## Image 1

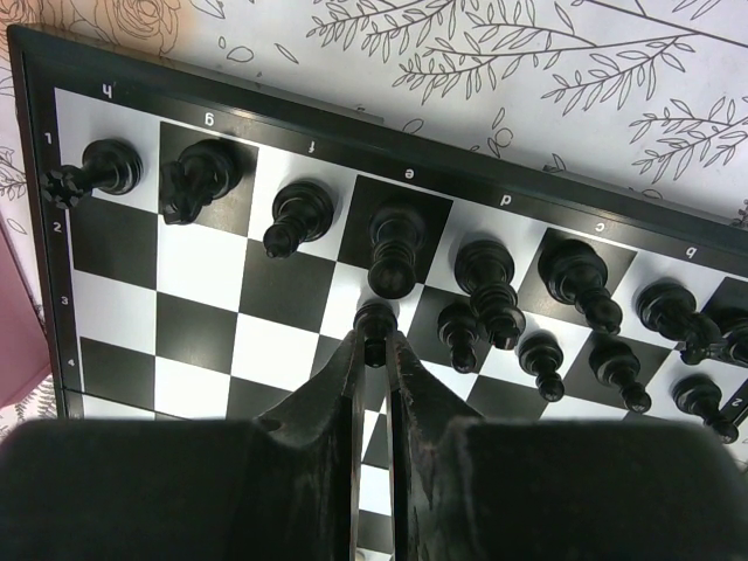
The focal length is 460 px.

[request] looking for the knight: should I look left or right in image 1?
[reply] Left
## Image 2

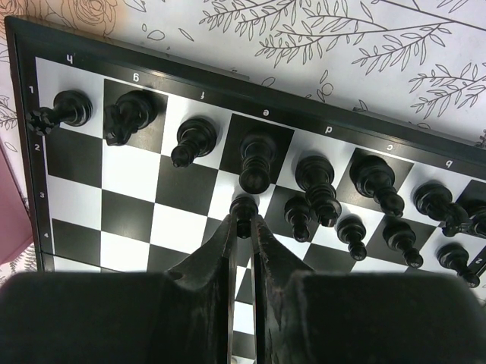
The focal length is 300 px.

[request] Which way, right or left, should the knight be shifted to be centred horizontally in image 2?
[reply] Right
